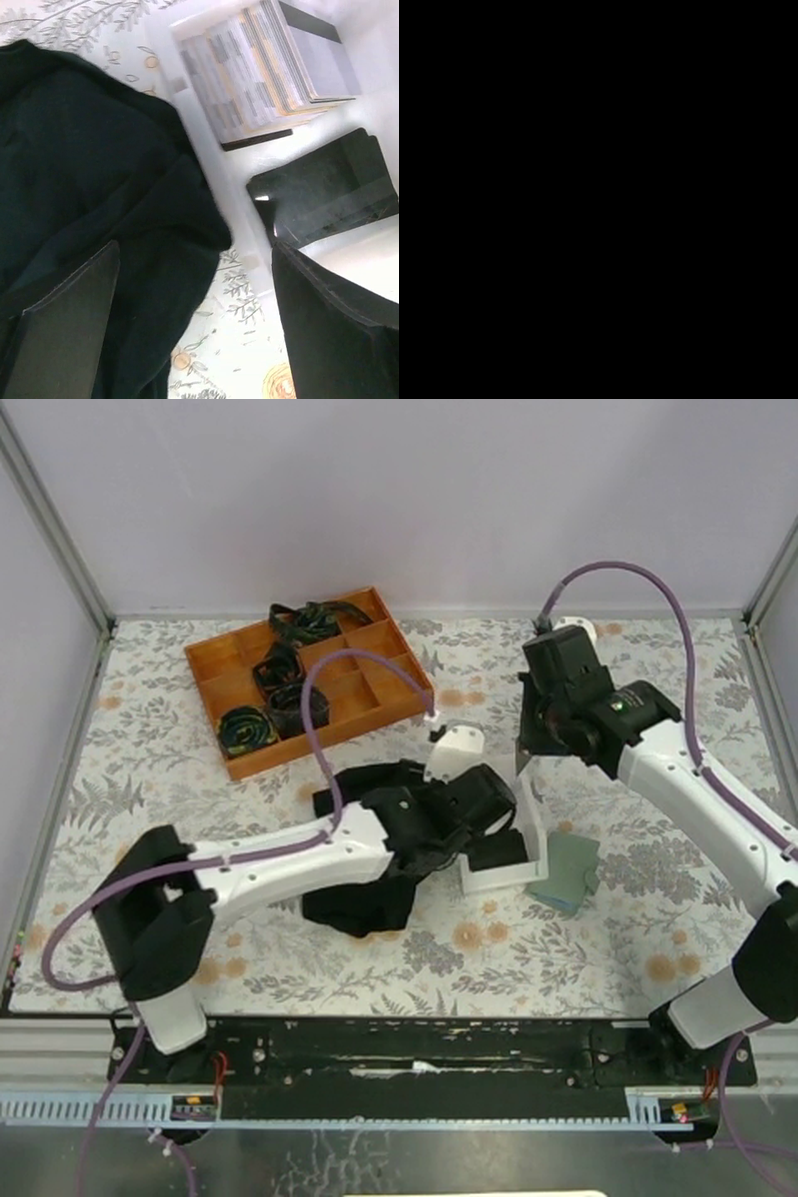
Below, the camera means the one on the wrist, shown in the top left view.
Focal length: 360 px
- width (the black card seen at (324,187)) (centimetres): 6
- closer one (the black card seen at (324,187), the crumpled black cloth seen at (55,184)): crumpled black cloth
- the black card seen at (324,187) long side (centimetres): 9
